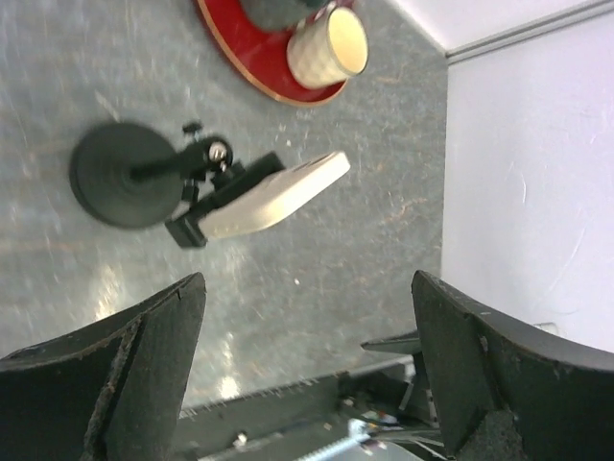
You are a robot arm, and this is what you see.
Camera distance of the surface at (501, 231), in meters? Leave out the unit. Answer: 0.841
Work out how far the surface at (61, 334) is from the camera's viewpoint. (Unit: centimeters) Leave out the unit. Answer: 34.8
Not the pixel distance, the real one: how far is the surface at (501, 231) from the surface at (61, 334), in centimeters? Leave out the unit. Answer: 82.9
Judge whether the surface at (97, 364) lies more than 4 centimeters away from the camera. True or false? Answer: true
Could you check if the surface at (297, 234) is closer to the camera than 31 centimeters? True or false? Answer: false
